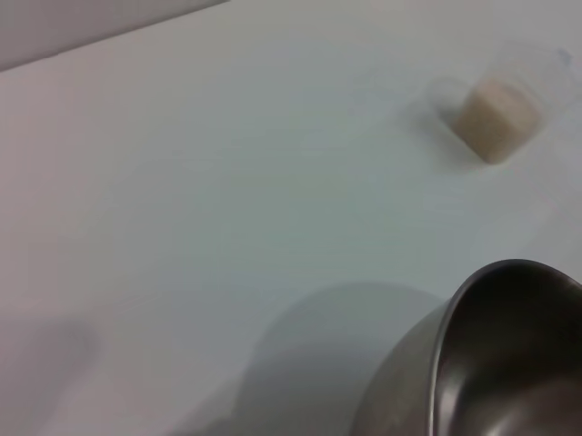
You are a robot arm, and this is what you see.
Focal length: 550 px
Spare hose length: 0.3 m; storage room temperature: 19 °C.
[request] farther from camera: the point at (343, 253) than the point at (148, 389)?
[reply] Yes.
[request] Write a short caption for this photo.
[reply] A small clear container with tan contents sits on a pale surface, with a dark, open round object close to the camera.
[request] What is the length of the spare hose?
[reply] The spare hose is 0.3 m long.
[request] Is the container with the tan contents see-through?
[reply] Yes, it's clear.
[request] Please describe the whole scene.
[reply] A plain, pale surface fills most of the view, with soft shadows across it. A dark grey-brown, hollow round object is in the lower right, close to the camera. Towards the upper right is a blurry clear container with something tan inside.
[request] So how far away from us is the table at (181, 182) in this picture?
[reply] 37 centimeters.
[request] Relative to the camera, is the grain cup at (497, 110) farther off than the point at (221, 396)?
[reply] Yes.
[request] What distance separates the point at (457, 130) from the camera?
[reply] 45 centimeters.
